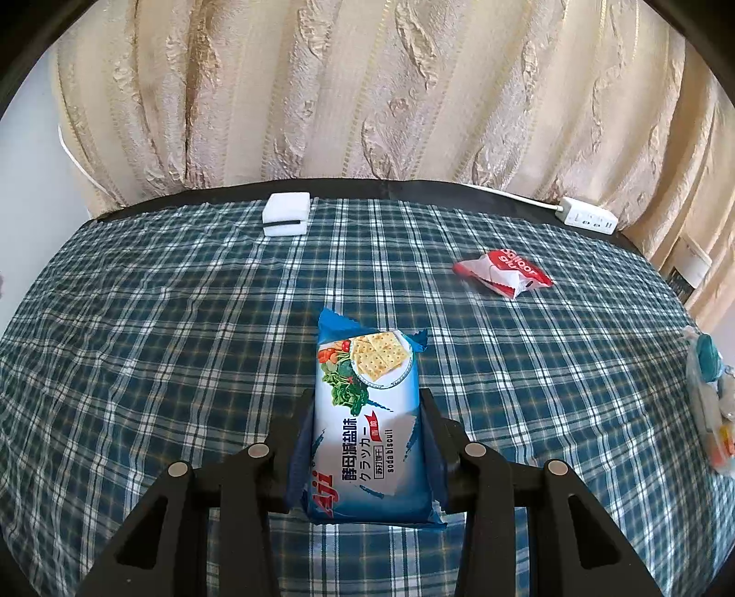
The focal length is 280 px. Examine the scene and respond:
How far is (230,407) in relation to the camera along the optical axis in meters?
0.147

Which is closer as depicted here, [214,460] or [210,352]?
[214,460]

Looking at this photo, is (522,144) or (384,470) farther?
(522,144)

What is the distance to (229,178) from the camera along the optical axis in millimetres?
348

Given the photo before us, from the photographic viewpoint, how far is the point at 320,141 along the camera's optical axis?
0.327 m

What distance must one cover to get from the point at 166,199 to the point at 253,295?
305mm

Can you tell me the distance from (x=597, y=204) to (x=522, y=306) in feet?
1.411

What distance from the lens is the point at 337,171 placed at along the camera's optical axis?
36.9 centimetres

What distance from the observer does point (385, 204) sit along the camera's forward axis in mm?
332

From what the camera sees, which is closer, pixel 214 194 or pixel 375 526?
pixel 375 526

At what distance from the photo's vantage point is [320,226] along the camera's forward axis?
285 millimetres

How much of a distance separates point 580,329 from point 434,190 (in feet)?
0.903

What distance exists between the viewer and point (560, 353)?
0.195 m

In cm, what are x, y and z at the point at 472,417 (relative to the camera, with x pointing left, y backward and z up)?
(-6.2, -15.5, -5.7)

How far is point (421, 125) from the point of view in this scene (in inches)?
12.38

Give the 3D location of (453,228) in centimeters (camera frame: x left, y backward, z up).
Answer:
(-9.8, -30.9, 11.0)

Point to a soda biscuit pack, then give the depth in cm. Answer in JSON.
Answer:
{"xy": [368, 427], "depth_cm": 9.9}

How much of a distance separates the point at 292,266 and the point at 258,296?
0.045 meters
